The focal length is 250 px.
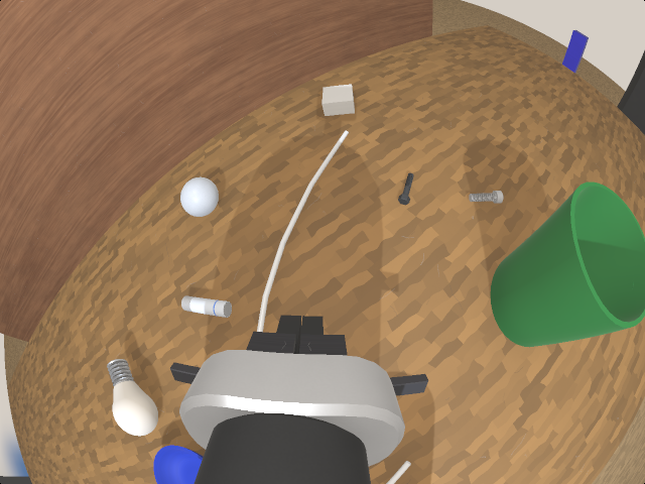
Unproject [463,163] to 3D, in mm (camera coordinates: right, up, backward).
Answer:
(148, 82, -226)

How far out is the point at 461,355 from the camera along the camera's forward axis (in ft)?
0.514

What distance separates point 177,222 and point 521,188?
15.35 inches

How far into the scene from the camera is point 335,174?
0.248 m

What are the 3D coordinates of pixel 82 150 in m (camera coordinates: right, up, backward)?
(-0.493, 0.187, -0.320)

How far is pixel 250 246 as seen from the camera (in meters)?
0.231

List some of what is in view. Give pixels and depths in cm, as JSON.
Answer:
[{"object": "block", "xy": [338, 100], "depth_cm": 27.3}, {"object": "battery", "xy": [207, 306], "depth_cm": 19.8}, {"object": "ball", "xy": [200, 197], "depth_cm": 22.6}, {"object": "bulb", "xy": [131, 401], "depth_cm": 14.5}, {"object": "mug", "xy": [558, 279], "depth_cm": 8.6}, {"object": "bolt", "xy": [406, 191], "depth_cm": 21.6}]

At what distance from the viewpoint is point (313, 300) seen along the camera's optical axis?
0.198 metres

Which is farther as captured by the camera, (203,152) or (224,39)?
(224,39)

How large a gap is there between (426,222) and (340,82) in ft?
0.859

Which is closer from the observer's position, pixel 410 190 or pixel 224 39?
pixel 410 190

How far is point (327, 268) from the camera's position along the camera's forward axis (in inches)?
8.17

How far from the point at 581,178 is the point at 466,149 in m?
0.175

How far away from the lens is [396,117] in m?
0.271

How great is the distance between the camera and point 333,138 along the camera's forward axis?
0.891 feet

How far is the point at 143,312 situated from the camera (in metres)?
0.224

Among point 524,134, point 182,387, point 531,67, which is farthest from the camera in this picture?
point 531,67

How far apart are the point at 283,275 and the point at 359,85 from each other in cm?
29.0
